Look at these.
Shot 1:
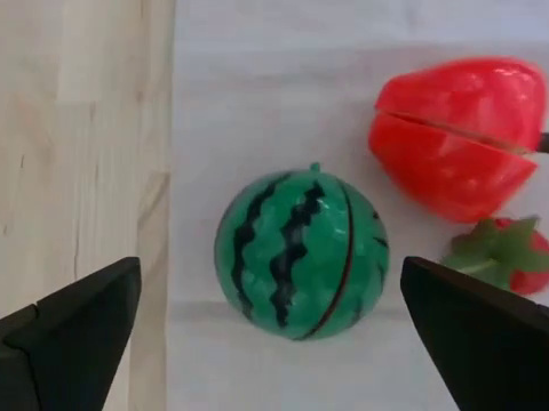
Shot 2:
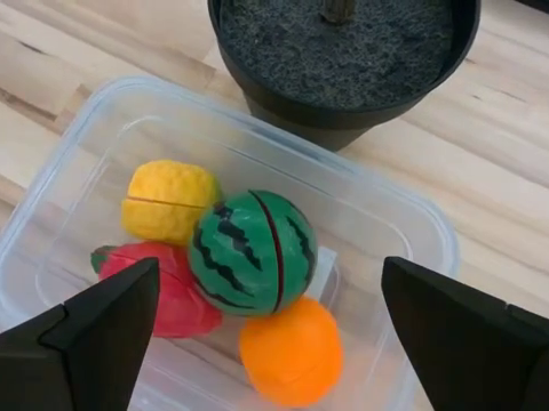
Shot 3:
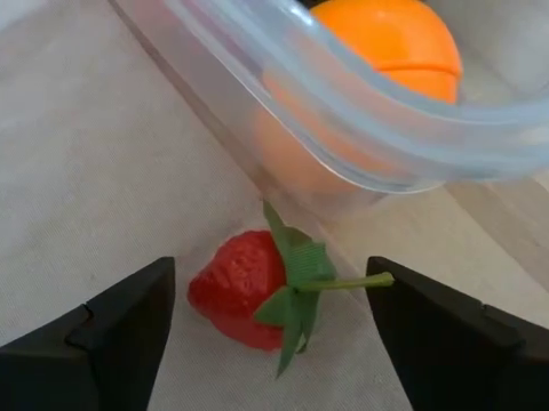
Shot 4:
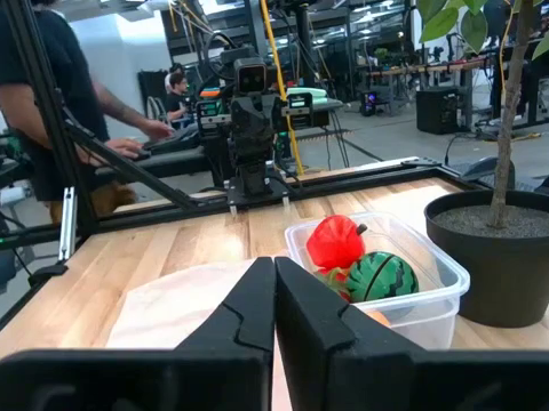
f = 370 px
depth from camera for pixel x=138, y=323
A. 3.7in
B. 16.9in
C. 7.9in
B
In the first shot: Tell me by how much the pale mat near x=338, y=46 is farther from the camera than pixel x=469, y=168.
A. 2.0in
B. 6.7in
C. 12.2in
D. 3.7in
A
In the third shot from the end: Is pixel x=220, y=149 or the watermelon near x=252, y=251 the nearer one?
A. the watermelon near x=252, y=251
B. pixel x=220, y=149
A
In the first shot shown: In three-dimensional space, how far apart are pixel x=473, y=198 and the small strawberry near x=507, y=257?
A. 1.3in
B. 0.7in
A
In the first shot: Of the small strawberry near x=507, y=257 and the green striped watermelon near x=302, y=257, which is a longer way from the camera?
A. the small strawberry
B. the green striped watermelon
A
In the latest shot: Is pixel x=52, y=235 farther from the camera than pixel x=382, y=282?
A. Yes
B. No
A
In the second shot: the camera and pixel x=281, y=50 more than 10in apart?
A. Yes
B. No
B
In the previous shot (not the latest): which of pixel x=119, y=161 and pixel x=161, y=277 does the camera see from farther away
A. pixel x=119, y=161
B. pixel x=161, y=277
A
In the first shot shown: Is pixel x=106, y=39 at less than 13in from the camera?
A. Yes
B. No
A
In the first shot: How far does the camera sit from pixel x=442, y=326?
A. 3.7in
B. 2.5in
A
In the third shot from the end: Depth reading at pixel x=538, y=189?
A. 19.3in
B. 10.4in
B
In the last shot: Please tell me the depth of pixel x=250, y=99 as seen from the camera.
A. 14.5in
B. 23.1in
B
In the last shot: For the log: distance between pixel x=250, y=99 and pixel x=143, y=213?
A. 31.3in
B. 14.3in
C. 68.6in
B
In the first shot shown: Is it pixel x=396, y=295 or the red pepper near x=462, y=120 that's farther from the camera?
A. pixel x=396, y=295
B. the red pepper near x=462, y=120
A
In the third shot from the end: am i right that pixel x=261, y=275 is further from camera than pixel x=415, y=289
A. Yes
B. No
A
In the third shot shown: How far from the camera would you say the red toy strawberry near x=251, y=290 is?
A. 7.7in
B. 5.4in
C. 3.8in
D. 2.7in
C
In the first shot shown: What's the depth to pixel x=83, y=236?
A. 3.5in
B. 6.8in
B
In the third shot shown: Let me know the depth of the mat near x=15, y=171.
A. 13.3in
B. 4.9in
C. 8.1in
B
